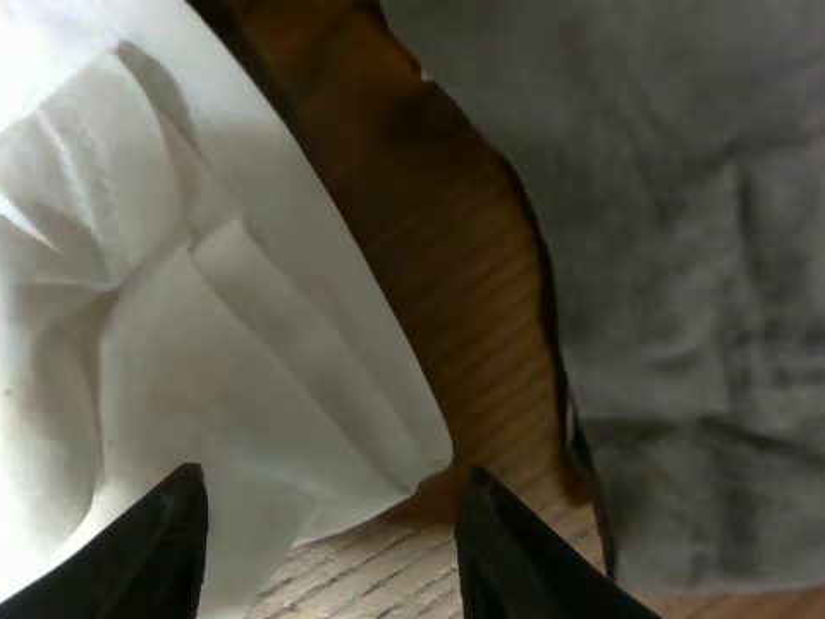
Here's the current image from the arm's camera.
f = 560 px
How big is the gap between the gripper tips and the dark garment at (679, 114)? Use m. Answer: It's 0.084 m.
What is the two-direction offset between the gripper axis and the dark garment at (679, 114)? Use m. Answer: Shift 0.053 m to the right and 0.063 m up.
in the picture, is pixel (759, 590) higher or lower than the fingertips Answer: Pixel (759, 590) is lower in the picture.
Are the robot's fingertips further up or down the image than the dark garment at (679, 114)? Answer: In the image, the robot's fingertips appear further down.
